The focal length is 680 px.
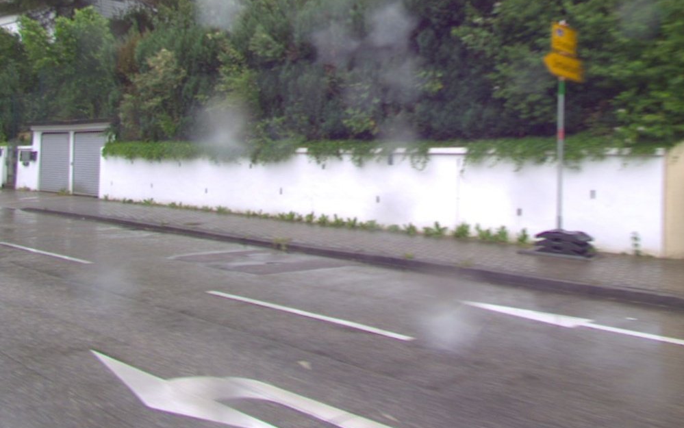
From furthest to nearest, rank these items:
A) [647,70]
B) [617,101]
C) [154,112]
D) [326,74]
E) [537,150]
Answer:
[154,112]
[326,74]
[537,150]
[617,101]
[647,70]

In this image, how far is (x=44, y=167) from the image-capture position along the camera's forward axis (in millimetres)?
26236

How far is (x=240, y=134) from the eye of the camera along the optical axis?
17597 mm

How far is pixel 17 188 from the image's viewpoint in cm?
2495

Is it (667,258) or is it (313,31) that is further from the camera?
(313,31)

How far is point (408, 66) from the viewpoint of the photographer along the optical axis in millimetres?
13455

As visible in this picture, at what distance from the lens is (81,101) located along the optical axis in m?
31.5

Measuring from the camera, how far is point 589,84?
1062cm

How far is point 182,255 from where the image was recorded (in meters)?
19.1

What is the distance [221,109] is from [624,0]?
36.0 ft

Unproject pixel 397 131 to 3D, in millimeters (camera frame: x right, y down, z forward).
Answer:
(1127, -1611, 13654)

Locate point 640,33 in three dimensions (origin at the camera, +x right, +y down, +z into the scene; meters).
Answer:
(4.53, -2.63, 9.84)

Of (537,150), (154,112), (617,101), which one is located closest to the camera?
(617,101)

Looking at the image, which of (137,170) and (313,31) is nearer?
(313,31)

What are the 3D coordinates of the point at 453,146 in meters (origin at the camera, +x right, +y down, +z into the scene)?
(2.03, -1.19, 12.25)

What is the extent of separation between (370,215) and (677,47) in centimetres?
665

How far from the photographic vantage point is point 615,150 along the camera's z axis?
10.1 metres

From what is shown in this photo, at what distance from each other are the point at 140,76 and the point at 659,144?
1498 cm

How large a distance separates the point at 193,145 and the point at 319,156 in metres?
4.92

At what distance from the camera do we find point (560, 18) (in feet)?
34.3

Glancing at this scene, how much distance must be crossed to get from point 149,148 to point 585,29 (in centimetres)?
1352

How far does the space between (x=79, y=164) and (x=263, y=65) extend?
10567 mm

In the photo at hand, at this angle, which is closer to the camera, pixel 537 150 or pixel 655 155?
pixel 655 155
